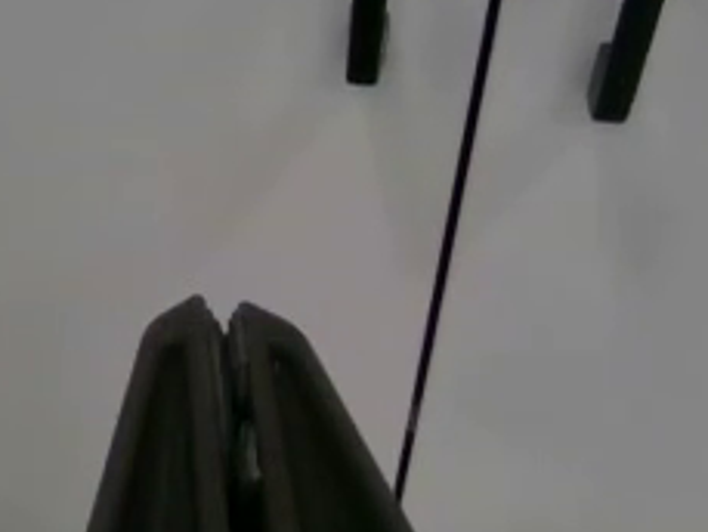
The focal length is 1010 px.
### Which lies at a shorter distance from the camera: pixel (558,474) or pixel (632,143)?
A: pixel (558,474)
B: pixel (632,143)
B

### What distance is there between pixel (558,474) and pixel (493,446)?
1.1 inches

### How much greater is the camera distance to pixel (406,347) than to pixel (75,20)?
A: 1.4 inches
B: 2.1 inches
C: 3.2 inches
D: 4.8 inches
B

### is pixel (700,298) closer than 6 inches to the camera
A: Yes
B: No
B

### Guess how far pixel (85,196) is from the lens.
A: 2.9 inches
B: 8.9 inches
C: 15.5 inches
D: 5.1 inches
C

### Under 30 inches from the camera, pixel (493,446)?
A: Yes
B: No
A

### Find the distance between pixel (75,20) and pixel (632,143).
A: 7.5 inches
B: 14.0 inches
A

